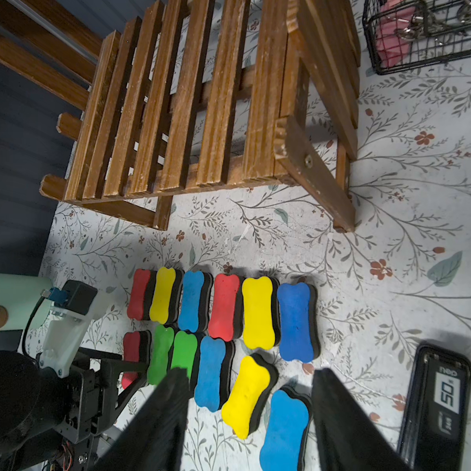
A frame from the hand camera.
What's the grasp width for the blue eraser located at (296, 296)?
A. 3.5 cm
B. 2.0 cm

A

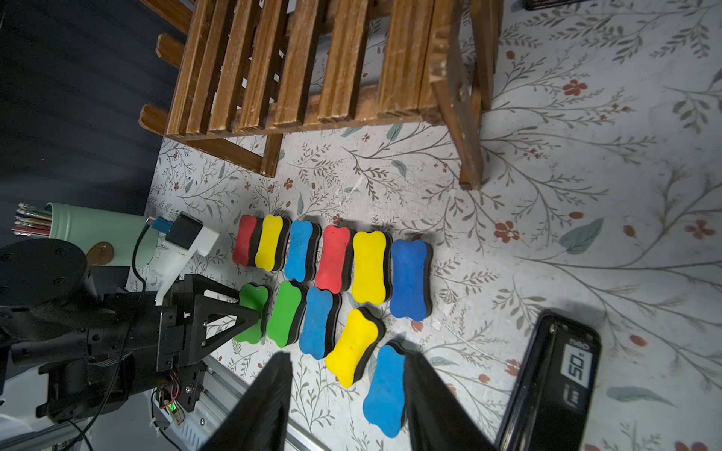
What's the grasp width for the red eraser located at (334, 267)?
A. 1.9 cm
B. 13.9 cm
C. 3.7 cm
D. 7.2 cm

C

